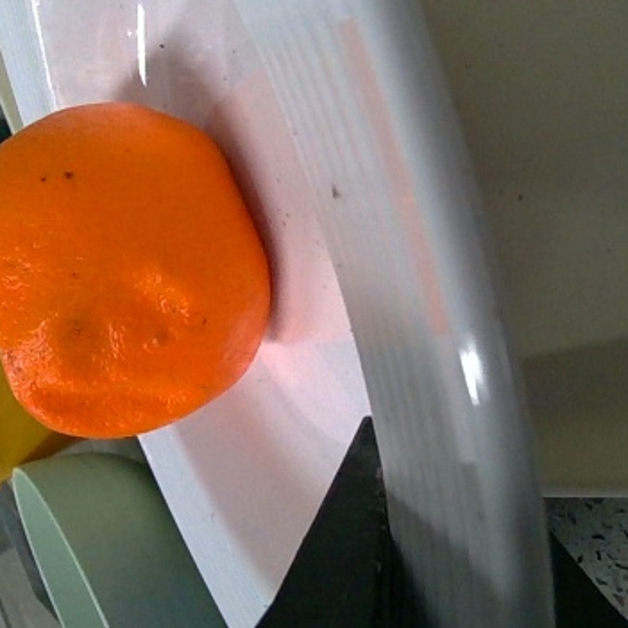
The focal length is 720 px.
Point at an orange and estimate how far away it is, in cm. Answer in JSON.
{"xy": [115, 271], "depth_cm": 13.3}
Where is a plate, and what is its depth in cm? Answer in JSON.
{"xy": [387, 197], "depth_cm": 5.8}
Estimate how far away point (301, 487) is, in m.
0.17
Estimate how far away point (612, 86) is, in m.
0.08
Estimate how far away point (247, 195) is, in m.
0.15
